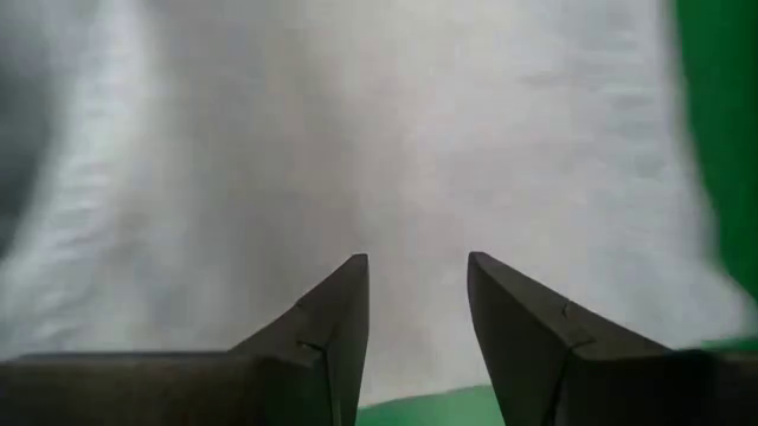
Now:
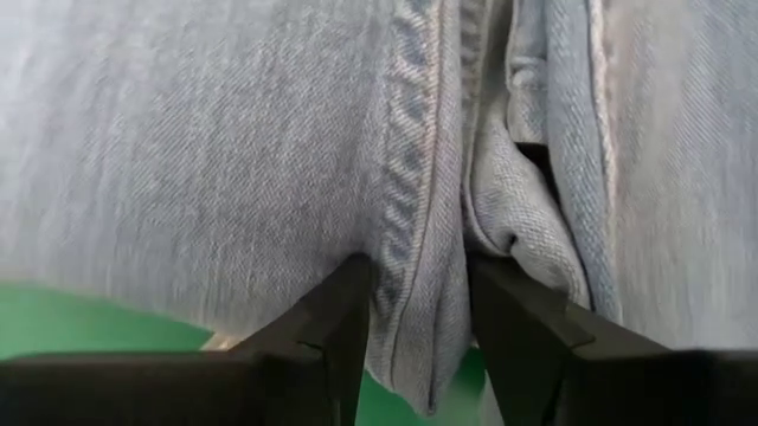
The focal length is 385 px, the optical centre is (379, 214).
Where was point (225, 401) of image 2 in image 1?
on the gripper
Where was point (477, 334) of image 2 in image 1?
on the gripper
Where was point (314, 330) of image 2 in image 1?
on the gripper
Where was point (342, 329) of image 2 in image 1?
on the gripper
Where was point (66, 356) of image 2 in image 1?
on the gripper
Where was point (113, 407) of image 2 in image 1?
on the gripper
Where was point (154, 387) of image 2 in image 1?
on the gripper
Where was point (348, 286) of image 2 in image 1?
on the gripper
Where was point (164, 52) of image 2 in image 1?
out of view
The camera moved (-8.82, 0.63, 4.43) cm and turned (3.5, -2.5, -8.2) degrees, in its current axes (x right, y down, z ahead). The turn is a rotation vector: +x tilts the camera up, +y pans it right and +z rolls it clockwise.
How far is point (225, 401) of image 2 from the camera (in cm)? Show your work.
Match in image 1: it moves with the camera, so can't triangulate
Depth ≈ 3.5 cm
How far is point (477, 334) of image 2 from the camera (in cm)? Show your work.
Match in image 1: it moves with the camera, so can't triangulate
Depth ≈ 9.7 cm
